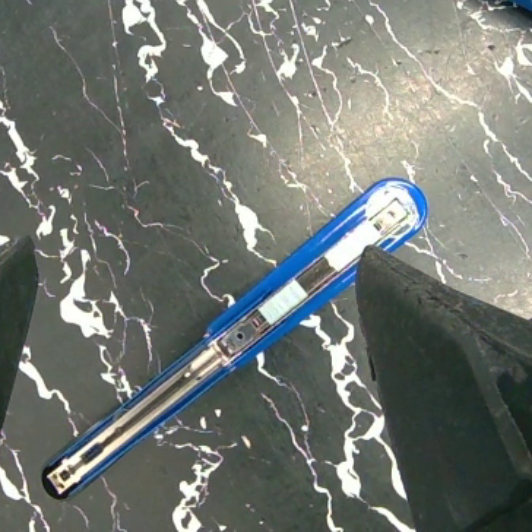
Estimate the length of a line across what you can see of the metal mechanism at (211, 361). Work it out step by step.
True size: about 28.7 cm
Endpoints: (52, 496), (419, 188)
Apparent size = sqrt((419 - 52)^2 + (496 - 188)^2) = 479 px
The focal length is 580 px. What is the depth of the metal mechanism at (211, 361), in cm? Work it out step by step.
Distance from the camera = focal length * true size / apparent size = 580 * 28.7 / 479 = 34.8 cm
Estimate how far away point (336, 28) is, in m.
0.35
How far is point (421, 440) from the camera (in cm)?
10.4
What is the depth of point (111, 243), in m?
0.38
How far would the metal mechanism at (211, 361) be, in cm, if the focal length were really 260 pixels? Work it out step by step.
Distance from the camera = focal length * true size / apparent size = 260 * 28.7 / 479 = 15.6 cm
